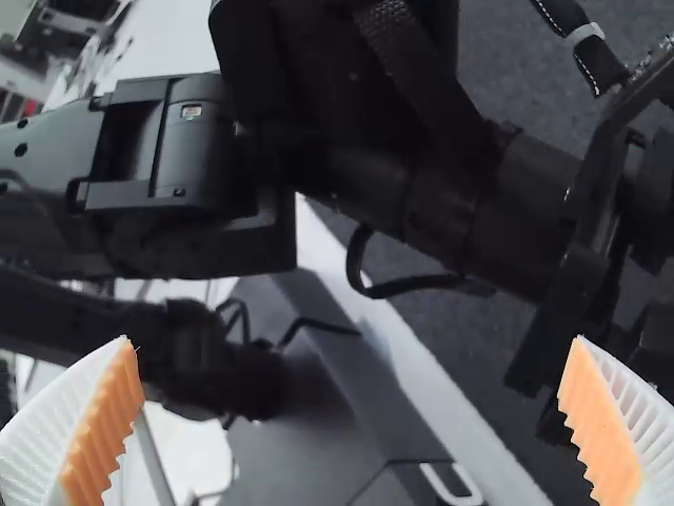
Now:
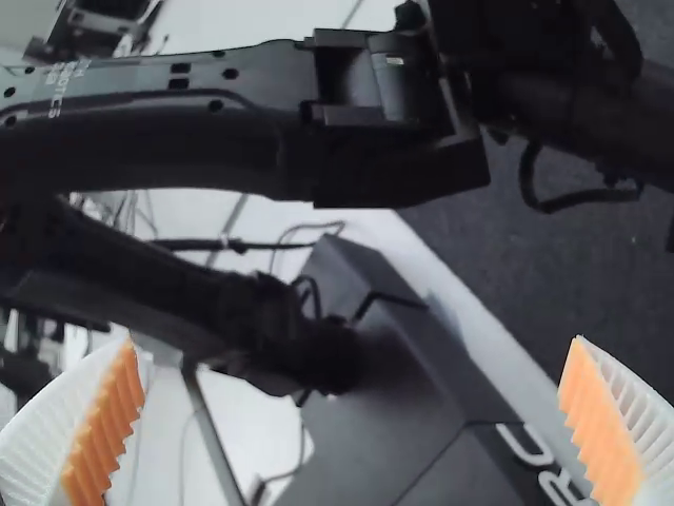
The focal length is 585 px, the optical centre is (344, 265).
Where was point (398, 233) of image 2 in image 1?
[334, 255]
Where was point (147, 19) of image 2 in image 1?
[116, 20]
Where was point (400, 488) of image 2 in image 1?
out of view
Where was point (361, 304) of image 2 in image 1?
[288, 329]
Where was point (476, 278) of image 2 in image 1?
[409, 307]
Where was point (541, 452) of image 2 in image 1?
[469, 494]
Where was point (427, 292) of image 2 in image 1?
[360, 318]
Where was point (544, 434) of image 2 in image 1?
[474, 474]
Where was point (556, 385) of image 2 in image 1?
[487, 423]
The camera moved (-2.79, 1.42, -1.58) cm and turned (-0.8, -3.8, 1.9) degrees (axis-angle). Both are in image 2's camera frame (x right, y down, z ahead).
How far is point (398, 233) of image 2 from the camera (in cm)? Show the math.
Same point in image 1: (334, 255)
Lens distortion: small
Without the rotation = (334, 255) rotated by (0.8, 3.8, -1.9) degrees = (372, 247)
Shift in x = 372 - 398 = -26 px
Pixels from centre = 372 - 344 = 28 px
Depth = (focal length * move right - pixels from centre * move ahead) / shift = (585 * (-2.79) - 28 * (-1.58)) / (-26) = (-1632.15 - (-44.24)) / (-26) = -1587.91 / (-26) = 61.1 cm
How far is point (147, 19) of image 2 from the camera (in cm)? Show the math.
Same point in image 1: (116, 20)
Lens distortion: too large to triangulate
Depth by eye: about 200.8 cm
